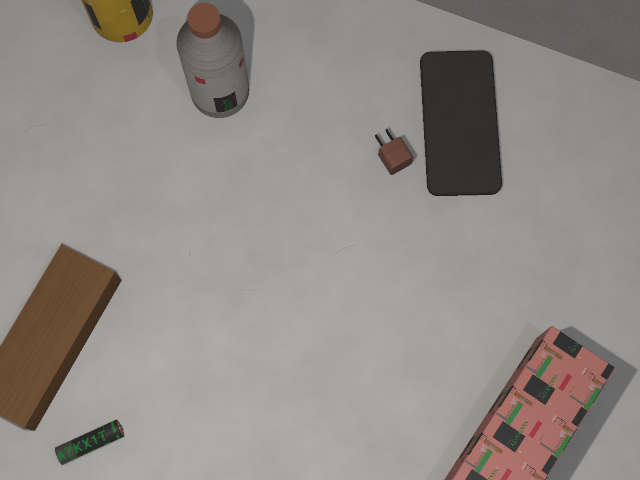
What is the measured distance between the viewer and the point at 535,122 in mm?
1113

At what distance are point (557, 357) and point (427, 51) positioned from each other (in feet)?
1.204

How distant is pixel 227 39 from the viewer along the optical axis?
0.984m

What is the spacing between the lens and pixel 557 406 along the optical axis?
0.963 meters

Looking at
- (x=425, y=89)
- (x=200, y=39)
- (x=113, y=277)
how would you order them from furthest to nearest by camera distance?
(x=425, y=89) → (x=113, y=277) → (x=200, y=39)

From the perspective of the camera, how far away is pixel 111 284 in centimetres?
103.9

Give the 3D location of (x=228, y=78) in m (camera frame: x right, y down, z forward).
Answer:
(-0.090, -0.158, 1.023)

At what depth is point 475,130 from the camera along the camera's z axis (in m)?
1.101

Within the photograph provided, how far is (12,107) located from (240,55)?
0.274 m

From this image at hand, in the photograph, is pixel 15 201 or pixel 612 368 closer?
pixel 612 368

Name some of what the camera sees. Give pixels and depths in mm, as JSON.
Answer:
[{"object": "battery", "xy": [89, 442], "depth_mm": 1007}, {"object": "block", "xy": [51, 334], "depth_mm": 1013}]

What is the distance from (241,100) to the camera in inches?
43.15

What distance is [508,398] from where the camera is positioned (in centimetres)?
96.4

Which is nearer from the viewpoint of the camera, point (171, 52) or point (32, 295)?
point (32, 295)

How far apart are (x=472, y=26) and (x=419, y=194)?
0.202 m

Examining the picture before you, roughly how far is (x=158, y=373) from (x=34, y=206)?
22.0 centimetres

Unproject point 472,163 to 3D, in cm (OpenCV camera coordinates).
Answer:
(15.9, -8.0, 109.2)

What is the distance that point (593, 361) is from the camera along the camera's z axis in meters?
0.974
